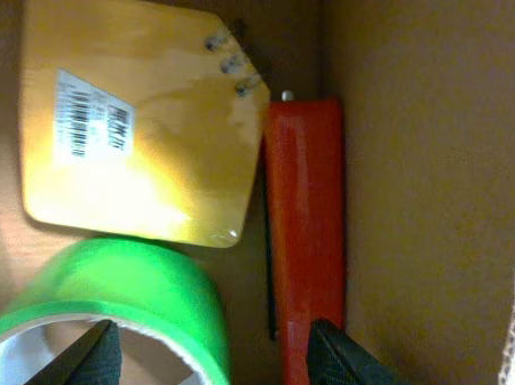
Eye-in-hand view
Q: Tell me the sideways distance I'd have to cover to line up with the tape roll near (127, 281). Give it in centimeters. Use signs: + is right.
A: -2.8
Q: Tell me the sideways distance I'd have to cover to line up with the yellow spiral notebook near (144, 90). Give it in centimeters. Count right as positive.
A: -2.3
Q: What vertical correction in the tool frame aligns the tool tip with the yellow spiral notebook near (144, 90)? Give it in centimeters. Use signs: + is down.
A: -5.3
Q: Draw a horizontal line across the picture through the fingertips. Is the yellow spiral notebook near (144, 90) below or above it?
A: above
